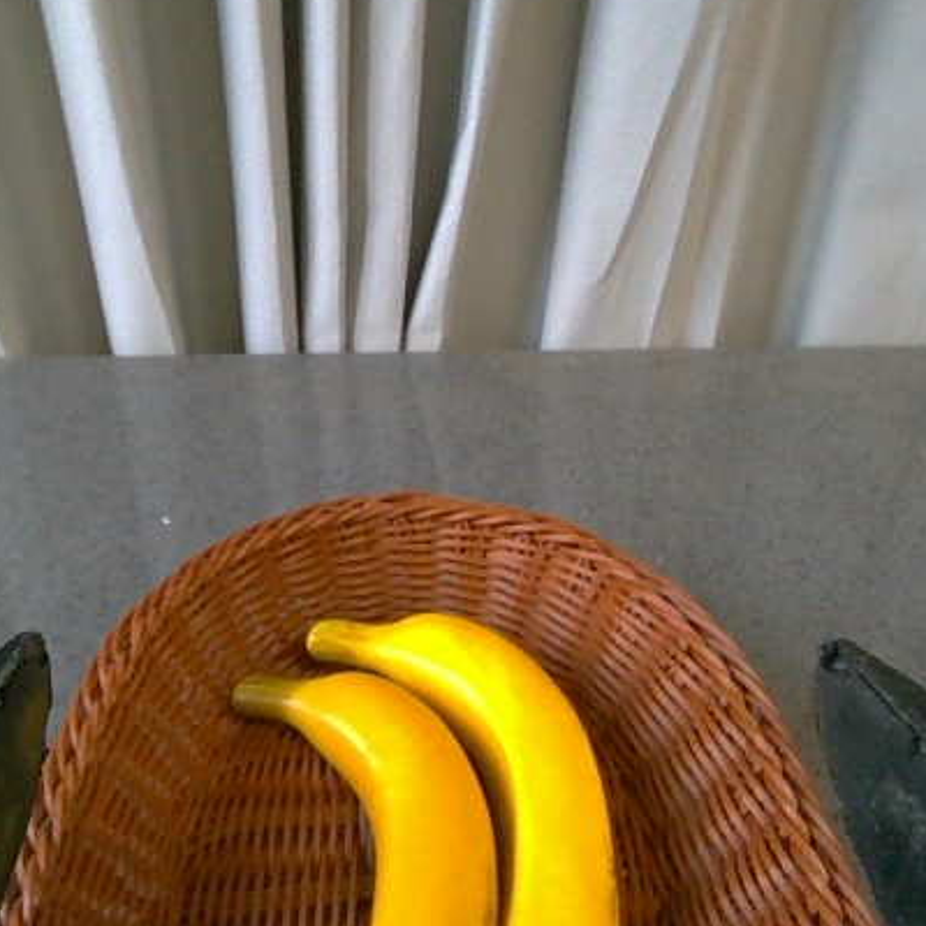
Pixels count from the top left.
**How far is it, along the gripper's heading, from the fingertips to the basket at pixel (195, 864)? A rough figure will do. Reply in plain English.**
The remaining forward travel before the fingers are even with the basket at pixel (195, 864) is 13 cm.

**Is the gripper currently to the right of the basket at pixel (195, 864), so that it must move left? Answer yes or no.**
Yes

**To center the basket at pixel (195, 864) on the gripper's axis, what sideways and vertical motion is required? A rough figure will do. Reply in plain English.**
The in-plane displacement from the gripper axis to the basket at pixel (195, 864) amounts to 6 cm to the left and 22 cm down.

